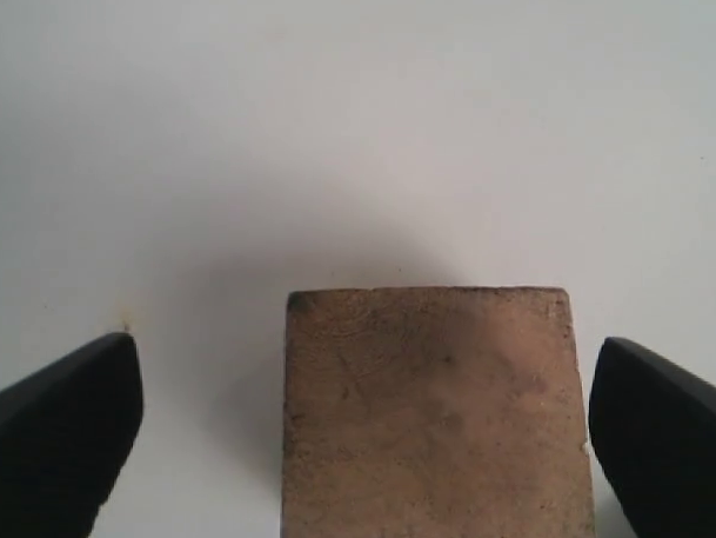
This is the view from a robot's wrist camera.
Query: I'm trying to tell which is farther from the camera, the point at <128, 34> or the point at <447, 360>.
Result: the point at <128, 34>
Query: If I'm looking through this camera, how far away is the cube at <436, 423>?
Result: 15.1cm
Query: distance from camera to the point at <706, 519>?
Result: 8.7cm
Query: Estimate the camera's range to the point at <67, 351>.
Result: 23.5cm
